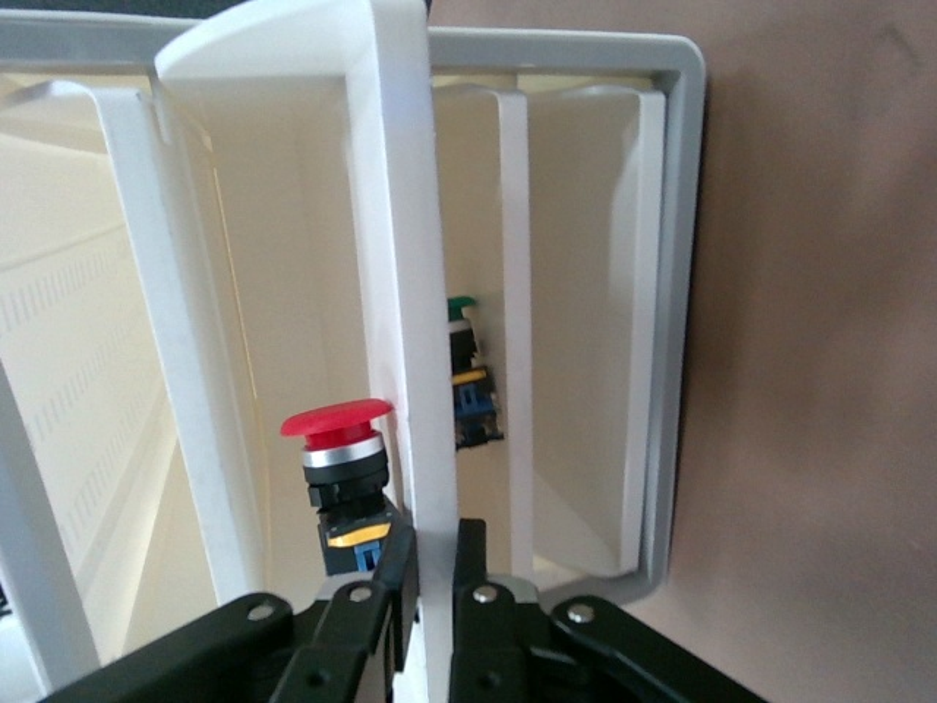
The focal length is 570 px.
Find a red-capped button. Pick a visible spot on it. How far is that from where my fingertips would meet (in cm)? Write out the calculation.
Where the fingertips would meet: at (437, 572), depth ≈ 16.4 cm
Red-capped button: at (333, 425), depth ≈ 16.9 cm
Ahead = object depth - fingertip depth = 16.9 - 16.4 = 0.5 cm
Right of the fingertips ≈ -3.1 cm
Down from the fingertips ≈ -4.2 cm
Distance = √(ahead² + right² + down²) = √(0.5² + (-3.1)² + (-4.2)²) = 5.2 cm
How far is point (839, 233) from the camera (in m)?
0.196
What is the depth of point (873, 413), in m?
0.193
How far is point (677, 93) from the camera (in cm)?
24.0
